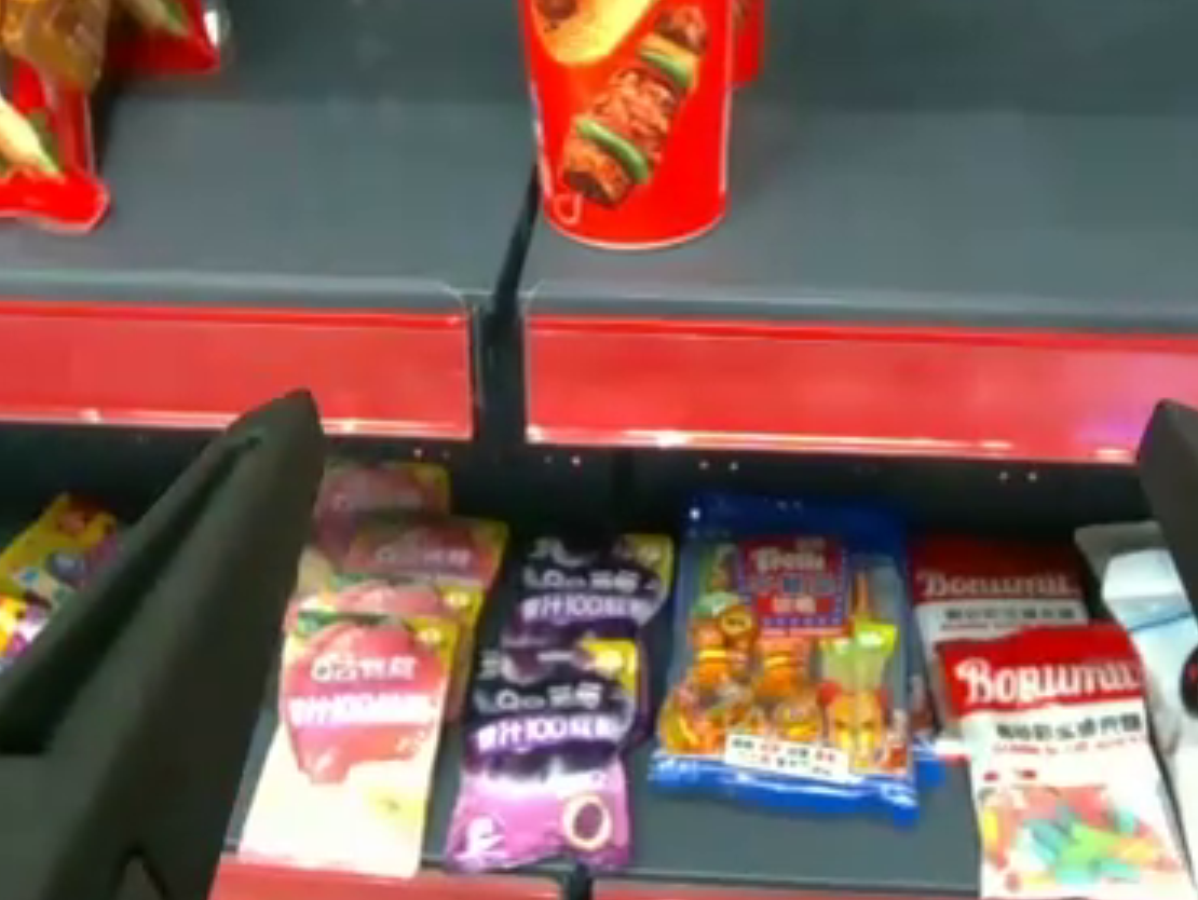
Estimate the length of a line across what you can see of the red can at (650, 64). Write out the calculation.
Real span ≈ 6.2 cm
Edges: (526, 64), (730, 64)
Span in pixels = 730 - 526 = 204 px
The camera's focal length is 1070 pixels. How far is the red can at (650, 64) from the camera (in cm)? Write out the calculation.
Distance = focal length · real span / span in pixels = 1070 · 6.2 / 204 = 32.5 cm
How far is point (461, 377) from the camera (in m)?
0.34
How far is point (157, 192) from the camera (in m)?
0.39
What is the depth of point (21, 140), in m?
0.37
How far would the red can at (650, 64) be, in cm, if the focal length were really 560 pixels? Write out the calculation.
Distance = focal length · real span / span in pixels = 560 · 6.2 / 204 = 17.0 cm
